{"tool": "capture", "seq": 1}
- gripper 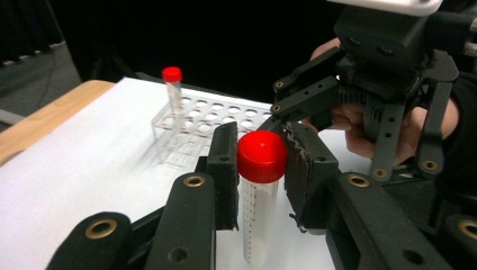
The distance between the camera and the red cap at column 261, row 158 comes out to 9.2 cm.
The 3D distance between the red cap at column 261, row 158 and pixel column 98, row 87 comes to 55.5 cm.
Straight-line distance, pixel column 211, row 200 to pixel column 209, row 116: 26.4 cm.
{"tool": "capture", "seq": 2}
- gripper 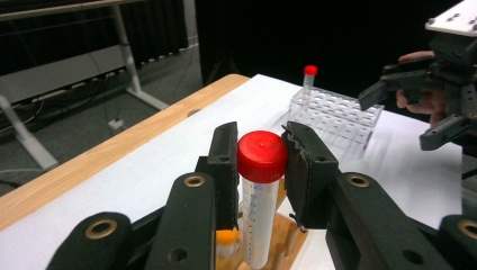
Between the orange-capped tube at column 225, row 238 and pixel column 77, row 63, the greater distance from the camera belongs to pixel column 77, row 63.
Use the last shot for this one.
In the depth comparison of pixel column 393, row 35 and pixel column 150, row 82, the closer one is pixel column 393, row 35.
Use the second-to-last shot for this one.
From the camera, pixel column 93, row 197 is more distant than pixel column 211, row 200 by 23.7 cm.
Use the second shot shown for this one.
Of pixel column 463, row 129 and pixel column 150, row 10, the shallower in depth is pixel column 463, row 129.
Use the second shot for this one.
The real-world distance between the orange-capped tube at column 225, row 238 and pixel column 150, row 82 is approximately 209.4 cm.
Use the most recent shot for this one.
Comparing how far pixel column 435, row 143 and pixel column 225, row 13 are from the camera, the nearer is pixel column 435, row 143.
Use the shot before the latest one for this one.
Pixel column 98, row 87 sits 53.4 cm from the camera.
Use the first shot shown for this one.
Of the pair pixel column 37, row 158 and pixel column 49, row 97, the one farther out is pixel column 49, row 97.
